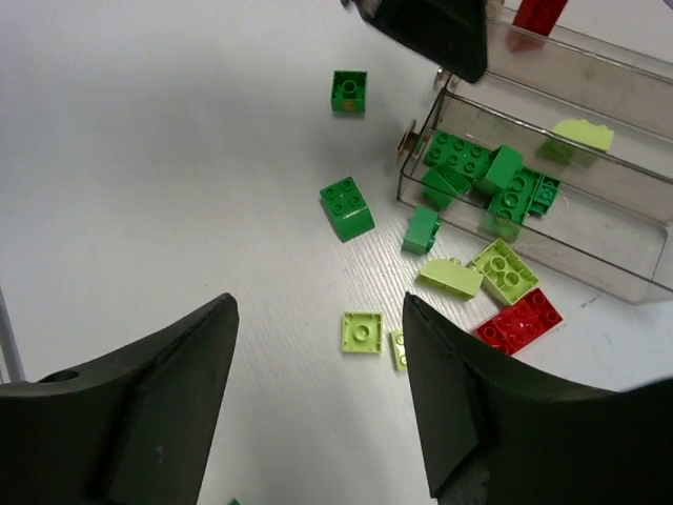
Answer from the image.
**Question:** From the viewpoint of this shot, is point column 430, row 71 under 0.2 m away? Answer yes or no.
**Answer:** no

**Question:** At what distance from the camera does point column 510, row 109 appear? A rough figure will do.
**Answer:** 0.39 m

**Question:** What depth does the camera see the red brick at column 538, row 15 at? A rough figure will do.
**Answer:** 0.36 m

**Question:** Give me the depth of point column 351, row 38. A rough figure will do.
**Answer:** 0.42 m

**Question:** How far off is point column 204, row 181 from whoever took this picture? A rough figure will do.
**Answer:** 0.39 m

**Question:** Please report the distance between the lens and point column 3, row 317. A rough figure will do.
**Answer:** 0.38 m

